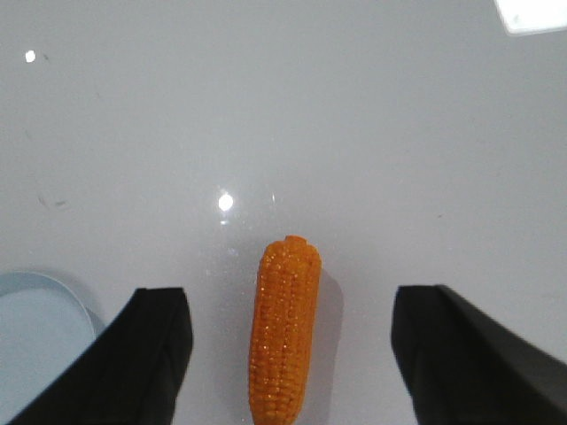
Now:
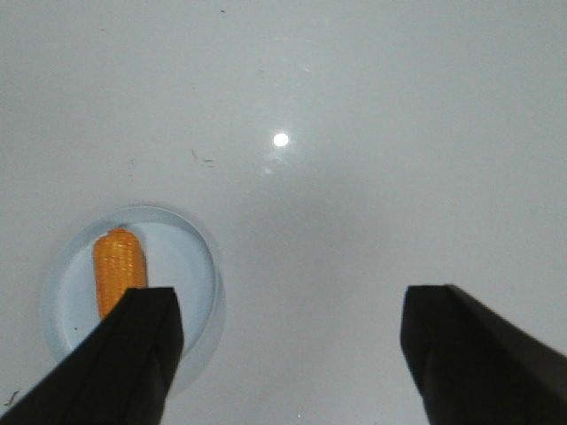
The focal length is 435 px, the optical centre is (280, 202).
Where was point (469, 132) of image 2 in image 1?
[338, 79]
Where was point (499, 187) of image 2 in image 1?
[386, 119]
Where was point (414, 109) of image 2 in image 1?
[275, 77]
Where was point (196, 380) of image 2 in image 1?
out of view
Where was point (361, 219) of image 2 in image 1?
[252, 203]
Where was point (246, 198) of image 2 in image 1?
[118, 227]
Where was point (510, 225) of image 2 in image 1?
[411, 152]
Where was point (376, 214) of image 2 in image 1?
[267, 192]
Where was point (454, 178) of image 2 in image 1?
[338, 127]
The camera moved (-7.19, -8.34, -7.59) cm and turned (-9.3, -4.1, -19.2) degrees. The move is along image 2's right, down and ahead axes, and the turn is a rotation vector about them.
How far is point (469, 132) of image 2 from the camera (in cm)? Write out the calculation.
Match in image 1: (338, 79)
Lens distortion: small
With the camera's turn undone = (338, 79) rotated by (9.3, 4.1, 19.2) degrees = (426, 31)
Shift in y = 31 - 132 = -101 px
Pixels from centre = 31 - 202 = -171 px
Depth = (focal length * move down - pixels from centre * move ahead) / shift = (435 * (-8.34) - (-171) * (-7.59)) / (-101) = (-3627.9 - 1297.89) / (-101) = -4925.79 / (-101) = 48.8 cm
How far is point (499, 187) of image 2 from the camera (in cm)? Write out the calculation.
Match in image 1: (386, 119)
Lens distortion: small
With the camera's turn undone = (386, 119) rotated by (9.3, 4.1, 19.2) degrees = (459, 90)
Shift in y = 90 - 187 = -97 px
Pixels from centre = 90 - 202 = -112 px
Depth = (focal length * move down - pixels from centre * move ahead) / shift = (435 * (-8.34) - (-112) * (-7.59)) / (-97) = (-3627.9 - 850.08) / (-97) = -4477.98 / (-97) = 46.2 cm
